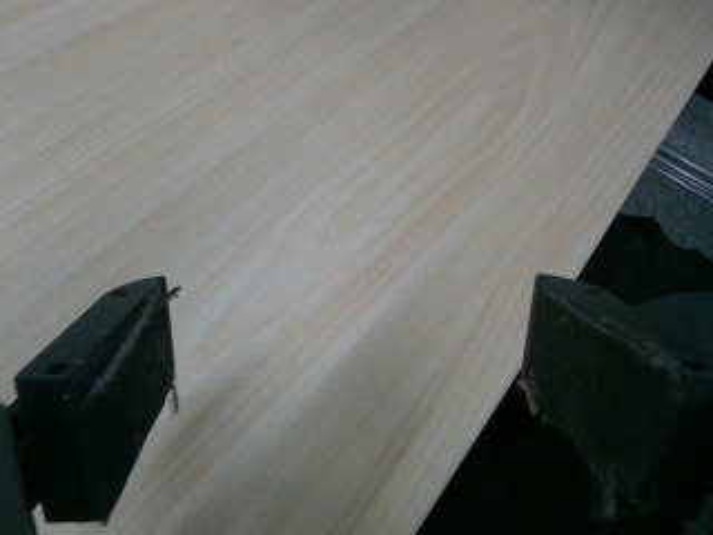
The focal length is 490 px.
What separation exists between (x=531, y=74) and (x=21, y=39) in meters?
0.20

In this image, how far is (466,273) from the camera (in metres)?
0.15

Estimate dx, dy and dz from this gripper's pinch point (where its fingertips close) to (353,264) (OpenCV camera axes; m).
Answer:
(0.000, -0.009, 0.032)

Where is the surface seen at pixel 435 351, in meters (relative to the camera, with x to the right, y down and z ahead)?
(0.022, 0.023, 0.137)

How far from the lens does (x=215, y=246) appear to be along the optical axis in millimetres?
139

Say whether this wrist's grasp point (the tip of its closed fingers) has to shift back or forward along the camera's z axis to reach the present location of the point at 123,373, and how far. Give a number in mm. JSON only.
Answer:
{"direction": "back", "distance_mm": 44}

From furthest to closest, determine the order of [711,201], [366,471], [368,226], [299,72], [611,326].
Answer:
[711,201], [299,72], [368,226], [366,471], [611,326]

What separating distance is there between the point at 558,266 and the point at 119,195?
0.457 ft

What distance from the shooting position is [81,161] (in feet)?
0.47

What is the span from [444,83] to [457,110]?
1.5cm

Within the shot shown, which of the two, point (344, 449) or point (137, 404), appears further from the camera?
point (344, 449)

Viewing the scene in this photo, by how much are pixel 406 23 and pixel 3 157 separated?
0.540ft

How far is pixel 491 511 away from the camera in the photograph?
0.402ft

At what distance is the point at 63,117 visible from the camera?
151mm

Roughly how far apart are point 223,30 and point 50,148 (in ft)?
0.27

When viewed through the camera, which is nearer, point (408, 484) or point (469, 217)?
point (408, 484)

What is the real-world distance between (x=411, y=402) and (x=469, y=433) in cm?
1.6

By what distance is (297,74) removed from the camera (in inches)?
7.18

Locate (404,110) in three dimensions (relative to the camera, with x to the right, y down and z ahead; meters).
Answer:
(0.017, -0.059, 0.183)

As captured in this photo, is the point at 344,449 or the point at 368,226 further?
the point at 368,226

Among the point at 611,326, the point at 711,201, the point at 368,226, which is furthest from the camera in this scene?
the point at 711,201

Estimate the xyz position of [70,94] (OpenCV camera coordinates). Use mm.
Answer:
(-98, -59, 156)

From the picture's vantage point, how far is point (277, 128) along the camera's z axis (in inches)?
6.56

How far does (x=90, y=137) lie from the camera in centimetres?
14.9

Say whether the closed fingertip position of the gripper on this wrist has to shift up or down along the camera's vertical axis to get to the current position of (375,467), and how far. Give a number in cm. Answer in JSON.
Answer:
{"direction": "down", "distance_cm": 4.1}

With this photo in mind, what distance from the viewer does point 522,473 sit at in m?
0.13

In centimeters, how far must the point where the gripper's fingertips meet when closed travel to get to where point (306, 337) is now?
2.4
